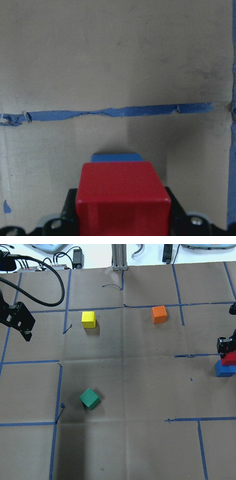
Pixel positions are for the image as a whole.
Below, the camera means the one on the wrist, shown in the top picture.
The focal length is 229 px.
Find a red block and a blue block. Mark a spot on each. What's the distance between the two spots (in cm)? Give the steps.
Red block: at (122, 189), depth ~ 12.9 cm
Blue block: at (117, 157), depth ~ 22.2 cm
Difference across the image ~ 0.4 cm
Depth difference = 22.2 - 12.9 = 9.3 cm
Distance = sqrt(difference across the image**2 + depth difference**2) = sqrt(0.4**2 + 9.3**2) = 9.3 cm
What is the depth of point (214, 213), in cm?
24.4
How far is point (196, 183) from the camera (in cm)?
23.9
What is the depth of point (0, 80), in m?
0.223
